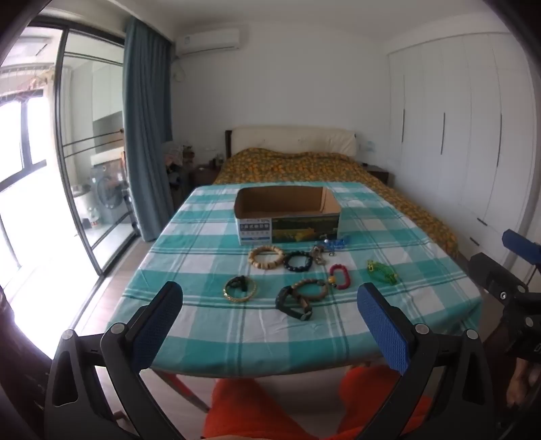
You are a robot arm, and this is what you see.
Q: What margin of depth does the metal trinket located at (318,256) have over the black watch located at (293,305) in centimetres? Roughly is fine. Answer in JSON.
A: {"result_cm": 13}
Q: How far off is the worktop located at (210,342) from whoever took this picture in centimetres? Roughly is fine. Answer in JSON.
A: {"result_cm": 29}
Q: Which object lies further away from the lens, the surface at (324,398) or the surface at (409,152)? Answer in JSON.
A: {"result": "surface at (409,152)"}
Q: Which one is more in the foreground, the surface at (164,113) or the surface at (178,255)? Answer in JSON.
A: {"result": "surface at (178,255)"}
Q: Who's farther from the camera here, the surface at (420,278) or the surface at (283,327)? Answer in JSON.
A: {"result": "surface at (420,278)"}
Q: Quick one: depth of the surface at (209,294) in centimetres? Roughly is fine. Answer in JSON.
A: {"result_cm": 39}
